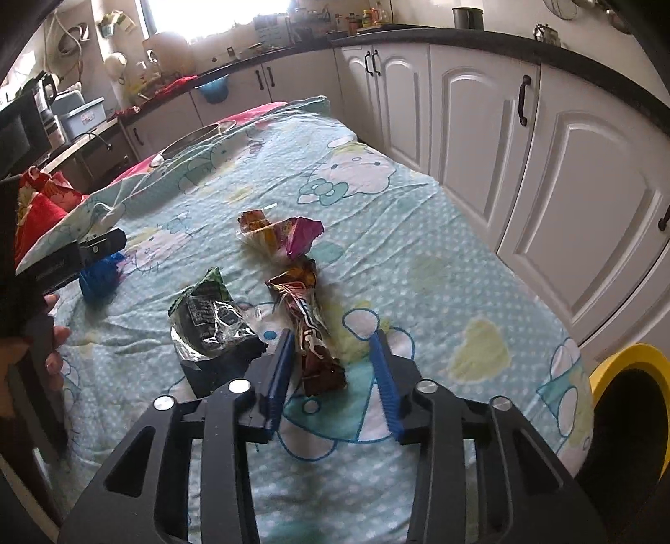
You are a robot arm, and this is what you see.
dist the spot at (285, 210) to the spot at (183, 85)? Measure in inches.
55.7 in.

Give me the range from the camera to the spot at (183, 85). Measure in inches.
36.1 in.

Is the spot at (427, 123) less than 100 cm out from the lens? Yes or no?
Yes.

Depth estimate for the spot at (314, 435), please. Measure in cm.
9.8 cm.

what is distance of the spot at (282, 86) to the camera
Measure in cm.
113.2 cm.

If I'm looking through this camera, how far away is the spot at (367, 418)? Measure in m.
0.100 m.

